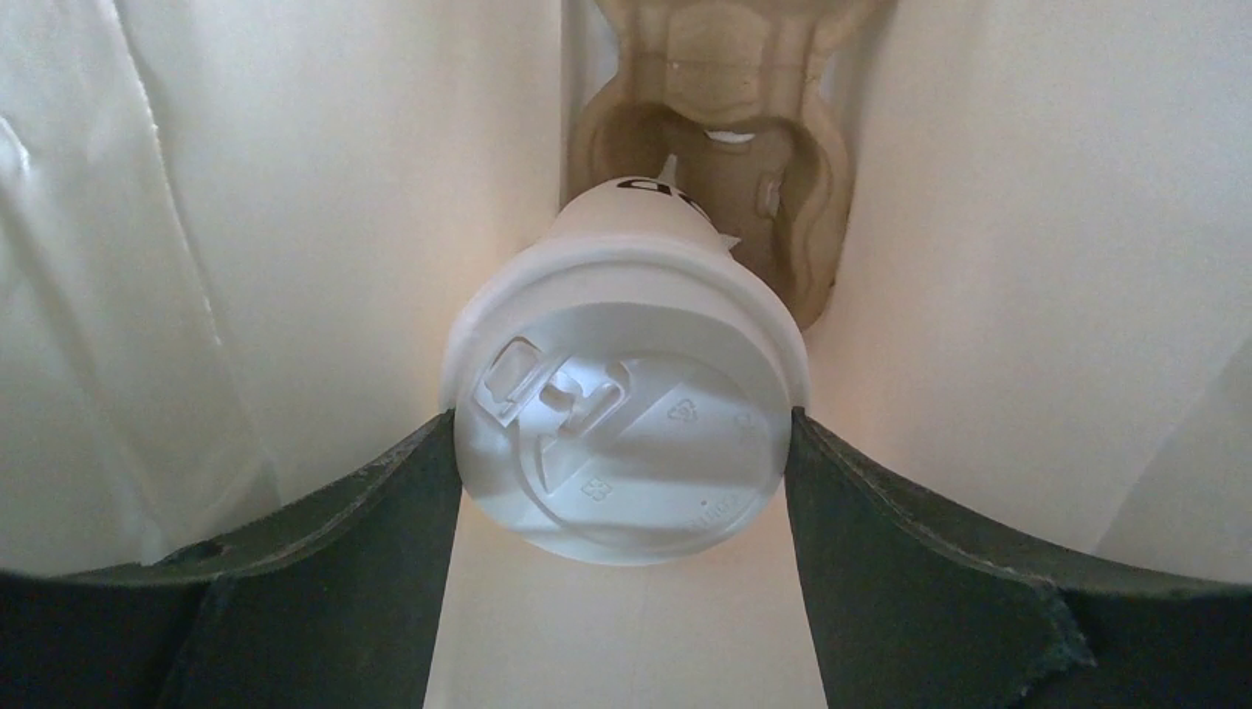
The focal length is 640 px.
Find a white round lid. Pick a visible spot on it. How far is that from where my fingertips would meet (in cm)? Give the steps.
Where the fingertips would meet: pixel (624, 427), depth: about 14.9 cm
White round lid: pixel (628, 370), depth: about 13.9 cm
Forward = object depth - fingertip depth = 13.9 - 14.9 = -1.0 cm
Right of the fingertips: about 0.1 cm
Down from the fingertips: about -1.4 cm
Straight-line distance = sqrt(forward^2 + right^2 + down^2) = sqrt((-1.0)^2 + 0.1^2 + (-1.4)^2) = 1.7 cm
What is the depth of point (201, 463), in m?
0.248
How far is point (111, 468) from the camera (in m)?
0.230
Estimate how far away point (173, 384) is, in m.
0.231
